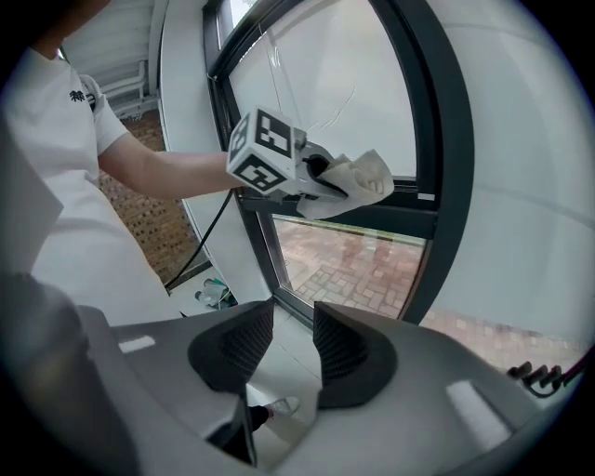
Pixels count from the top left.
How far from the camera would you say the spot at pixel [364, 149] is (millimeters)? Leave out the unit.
351

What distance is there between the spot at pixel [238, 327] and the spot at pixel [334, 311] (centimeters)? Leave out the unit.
5.6

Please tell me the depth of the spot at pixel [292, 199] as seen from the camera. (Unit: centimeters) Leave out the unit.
48.2

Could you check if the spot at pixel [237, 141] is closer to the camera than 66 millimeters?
No

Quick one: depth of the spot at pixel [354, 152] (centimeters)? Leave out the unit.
37.7

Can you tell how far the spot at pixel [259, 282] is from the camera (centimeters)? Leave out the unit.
100.1

